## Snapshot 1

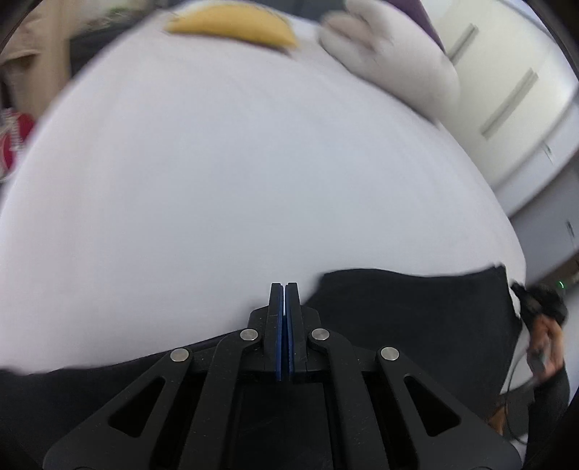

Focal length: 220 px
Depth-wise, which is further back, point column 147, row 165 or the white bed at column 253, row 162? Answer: The white bed at column 253, row 162
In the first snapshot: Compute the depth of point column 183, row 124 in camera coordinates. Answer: 246 mm
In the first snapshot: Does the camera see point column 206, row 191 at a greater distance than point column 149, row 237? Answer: Yes
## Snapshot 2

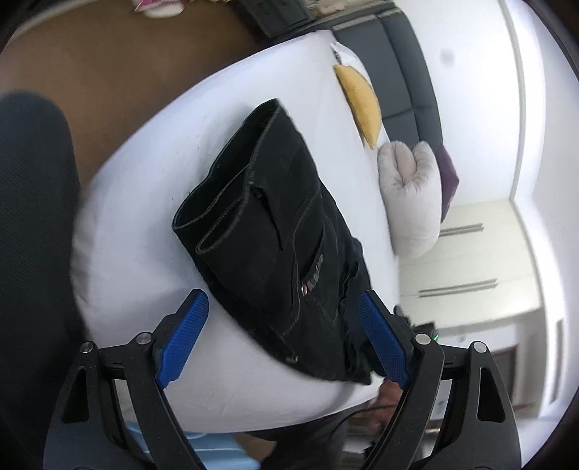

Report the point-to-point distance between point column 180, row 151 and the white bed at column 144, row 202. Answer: 56 mm
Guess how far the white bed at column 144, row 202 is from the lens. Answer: 134 mm
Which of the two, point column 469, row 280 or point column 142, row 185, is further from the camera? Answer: Point column 469, row 280
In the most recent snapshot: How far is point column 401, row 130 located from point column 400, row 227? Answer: 1059 mm
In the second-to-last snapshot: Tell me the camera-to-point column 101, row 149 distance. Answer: 184 mm
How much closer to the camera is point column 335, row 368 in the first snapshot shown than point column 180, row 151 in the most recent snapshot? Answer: 102 mm
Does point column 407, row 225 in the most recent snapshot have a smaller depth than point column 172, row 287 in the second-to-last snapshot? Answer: No
